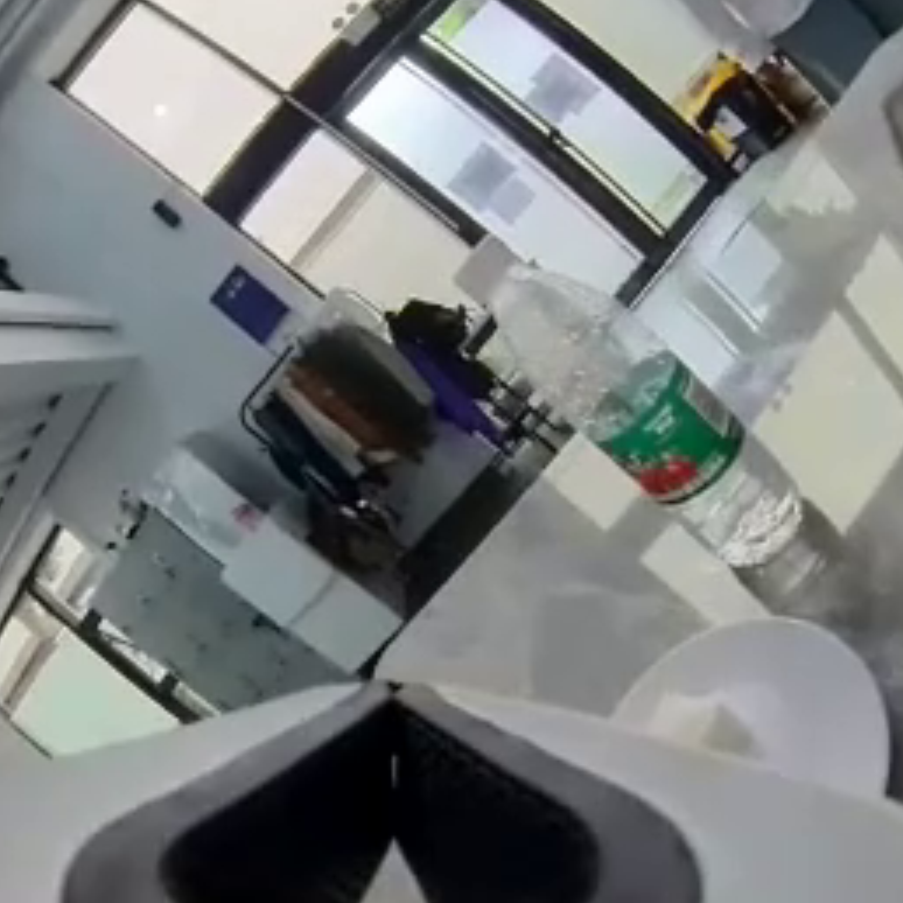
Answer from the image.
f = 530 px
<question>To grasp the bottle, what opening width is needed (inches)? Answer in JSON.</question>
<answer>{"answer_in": 2.3}</answer>
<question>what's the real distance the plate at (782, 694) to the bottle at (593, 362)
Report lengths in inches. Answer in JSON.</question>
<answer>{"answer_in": 7.2}</answer>
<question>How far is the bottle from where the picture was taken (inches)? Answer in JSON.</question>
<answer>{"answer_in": 9.7}</answer>
